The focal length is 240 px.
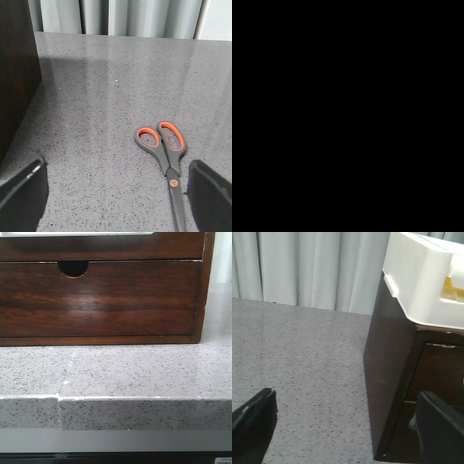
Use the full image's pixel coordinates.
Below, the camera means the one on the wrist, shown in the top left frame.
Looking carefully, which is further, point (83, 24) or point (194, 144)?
point (83, 24)

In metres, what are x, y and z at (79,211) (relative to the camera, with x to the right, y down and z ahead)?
(-0.043, 0.113, 0.286)

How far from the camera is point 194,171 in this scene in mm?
99

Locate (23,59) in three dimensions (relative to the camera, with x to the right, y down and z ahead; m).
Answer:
(-0.150, -0.092, 0.389)

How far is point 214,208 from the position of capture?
8.1 cm

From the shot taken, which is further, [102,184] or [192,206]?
[102,184]

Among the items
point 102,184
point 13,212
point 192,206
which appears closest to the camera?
point 13,212

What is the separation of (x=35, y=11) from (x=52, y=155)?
0.507 m

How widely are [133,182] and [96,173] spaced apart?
2.06 inches

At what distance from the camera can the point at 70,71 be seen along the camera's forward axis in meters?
0.528

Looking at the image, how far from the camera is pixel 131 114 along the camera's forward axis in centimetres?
42.3

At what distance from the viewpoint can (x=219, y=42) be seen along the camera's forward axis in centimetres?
67.8

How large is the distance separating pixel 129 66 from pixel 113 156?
0.274 meters

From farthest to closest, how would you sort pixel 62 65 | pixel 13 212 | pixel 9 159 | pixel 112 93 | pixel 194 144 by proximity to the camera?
pixel 62 65 → pixel 112 93 → pixel 194 144 → pixel 9 159 → pixel 13 212

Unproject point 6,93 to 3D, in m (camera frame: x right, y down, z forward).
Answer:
(-0.151, -0.031, 0.333)

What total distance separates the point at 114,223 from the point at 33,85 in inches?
11.48

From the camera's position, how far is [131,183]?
1.041ft

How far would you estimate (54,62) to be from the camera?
556mm

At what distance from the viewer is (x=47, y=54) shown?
23.01 inches

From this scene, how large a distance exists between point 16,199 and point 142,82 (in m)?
0.449

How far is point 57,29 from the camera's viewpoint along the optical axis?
2.277ft

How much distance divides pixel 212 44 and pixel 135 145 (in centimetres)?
45.5

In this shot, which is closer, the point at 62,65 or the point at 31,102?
the point at 31,102
